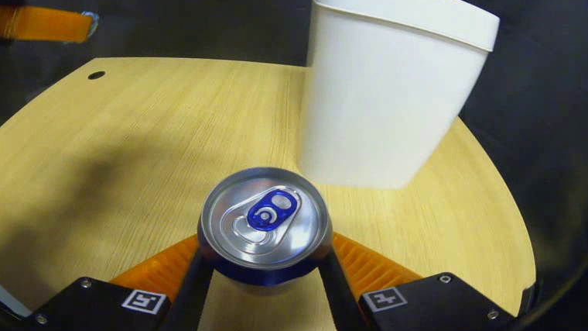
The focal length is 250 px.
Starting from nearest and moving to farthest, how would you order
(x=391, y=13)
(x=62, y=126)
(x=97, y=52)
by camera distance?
(x=391, y=13) < (x=62, y=126) < (x=97, y=52)

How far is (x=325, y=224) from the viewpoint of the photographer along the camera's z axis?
114mm

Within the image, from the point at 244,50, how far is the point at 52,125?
49.8 centimetres

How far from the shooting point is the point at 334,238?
145mm

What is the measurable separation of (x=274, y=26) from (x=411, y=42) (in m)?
0.408

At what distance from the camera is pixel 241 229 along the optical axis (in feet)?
0.353

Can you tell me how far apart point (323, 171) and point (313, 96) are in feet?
0.371

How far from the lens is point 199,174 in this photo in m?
0.311

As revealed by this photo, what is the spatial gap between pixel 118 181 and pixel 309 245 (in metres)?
0.294

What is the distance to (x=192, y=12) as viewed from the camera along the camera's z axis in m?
0.433

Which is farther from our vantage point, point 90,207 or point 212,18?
point 212,18

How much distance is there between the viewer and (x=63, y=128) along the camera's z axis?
0.320m

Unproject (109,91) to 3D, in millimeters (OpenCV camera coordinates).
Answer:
(-411, -174, 421)

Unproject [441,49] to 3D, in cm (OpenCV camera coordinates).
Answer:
(14.0, -11.0, 17.4)

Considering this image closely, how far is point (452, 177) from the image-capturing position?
35.8cm

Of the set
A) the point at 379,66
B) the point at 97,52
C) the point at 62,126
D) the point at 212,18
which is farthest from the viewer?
the point at 97,52

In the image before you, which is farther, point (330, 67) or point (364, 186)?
point (364, 186)

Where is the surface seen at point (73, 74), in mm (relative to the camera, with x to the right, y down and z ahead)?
(-634, -272, 457)

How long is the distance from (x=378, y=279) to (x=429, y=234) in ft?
0.774

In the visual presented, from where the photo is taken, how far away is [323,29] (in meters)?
0.195

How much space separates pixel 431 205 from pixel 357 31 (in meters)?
0.278

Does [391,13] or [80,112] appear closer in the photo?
[391,13]

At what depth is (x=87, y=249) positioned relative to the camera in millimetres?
199
